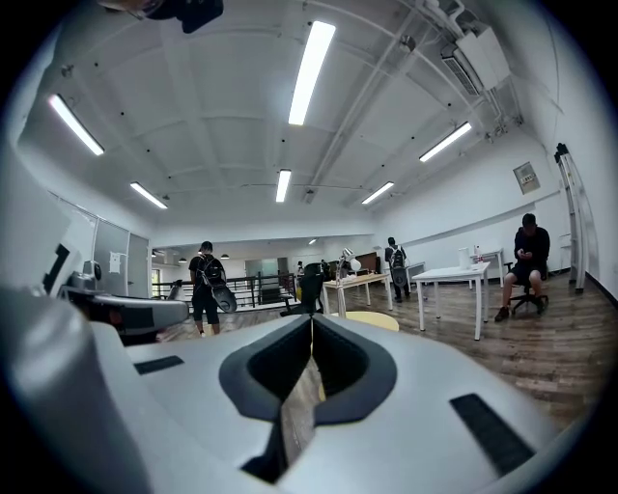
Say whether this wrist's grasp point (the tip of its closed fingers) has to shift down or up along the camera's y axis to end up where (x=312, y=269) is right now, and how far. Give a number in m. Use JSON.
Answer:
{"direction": "down", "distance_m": 0.314}

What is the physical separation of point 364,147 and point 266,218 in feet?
11.205

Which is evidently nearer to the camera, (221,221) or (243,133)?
(243,133)

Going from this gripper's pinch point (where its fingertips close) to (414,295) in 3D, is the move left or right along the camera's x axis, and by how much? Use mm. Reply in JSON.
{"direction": "right", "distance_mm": 2581}

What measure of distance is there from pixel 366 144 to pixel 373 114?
2.455 feet

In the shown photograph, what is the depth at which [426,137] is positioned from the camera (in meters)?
2.235

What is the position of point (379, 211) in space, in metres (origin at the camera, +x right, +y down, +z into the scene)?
(2.688, -1.233, 5.406)

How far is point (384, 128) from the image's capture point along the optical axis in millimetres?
2254

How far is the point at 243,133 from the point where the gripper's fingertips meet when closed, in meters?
3.461

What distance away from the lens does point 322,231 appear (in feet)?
16.494

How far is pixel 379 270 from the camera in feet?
17.724

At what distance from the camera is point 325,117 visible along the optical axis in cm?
214.0

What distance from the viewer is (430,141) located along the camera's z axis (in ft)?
7.540

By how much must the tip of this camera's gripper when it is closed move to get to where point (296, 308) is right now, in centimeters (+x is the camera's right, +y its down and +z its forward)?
(-20.3, 91.9, 194.1)

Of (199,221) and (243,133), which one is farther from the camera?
(199,221)

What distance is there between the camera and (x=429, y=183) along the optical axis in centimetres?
332.5

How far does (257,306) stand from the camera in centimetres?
415.1

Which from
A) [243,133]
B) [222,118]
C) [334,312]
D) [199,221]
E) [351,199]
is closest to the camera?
[222,118]

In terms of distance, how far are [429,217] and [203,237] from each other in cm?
675.4

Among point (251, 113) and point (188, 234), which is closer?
point (251, 113)

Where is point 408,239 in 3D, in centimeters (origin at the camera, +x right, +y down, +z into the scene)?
(320.9, -10.1, 426.5)

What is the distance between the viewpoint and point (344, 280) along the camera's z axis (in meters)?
2.598

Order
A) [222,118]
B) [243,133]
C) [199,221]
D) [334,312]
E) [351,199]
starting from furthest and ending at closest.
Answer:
[351,199] → [199,221] → [334,312] → [243,133] → [222,118]

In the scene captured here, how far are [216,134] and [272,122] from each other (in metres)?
1.198

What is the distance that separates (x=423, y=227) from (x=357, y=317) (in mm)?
4316

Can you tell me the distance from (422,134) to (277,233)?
4.610m

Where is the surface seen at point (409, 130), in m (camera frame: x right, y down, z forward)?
(2.010, -2.287, 2.186)
